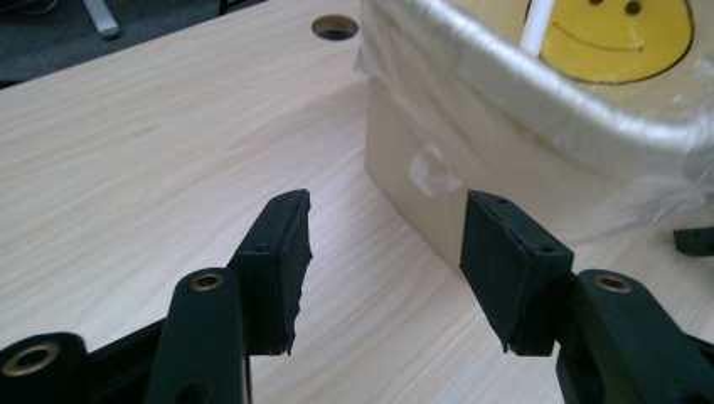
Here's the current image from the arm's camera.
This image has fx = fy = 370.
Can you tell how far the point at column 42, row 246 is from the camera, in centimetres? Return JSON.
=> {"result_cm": 23.3}
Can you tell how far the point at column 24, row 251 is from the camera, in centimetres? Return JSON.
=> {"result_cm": 23.1}
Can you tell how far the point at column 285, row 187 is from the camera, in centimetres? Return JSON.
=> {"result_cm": 27.0}
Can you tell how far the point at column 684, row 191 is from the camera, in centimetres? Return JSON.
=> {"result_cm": 12.2}
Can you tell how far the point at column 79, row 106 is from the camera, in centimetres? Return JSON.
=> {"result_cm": 30.3}
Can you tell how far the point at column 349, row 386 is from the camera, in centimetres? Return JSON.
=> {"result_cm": 19.9}
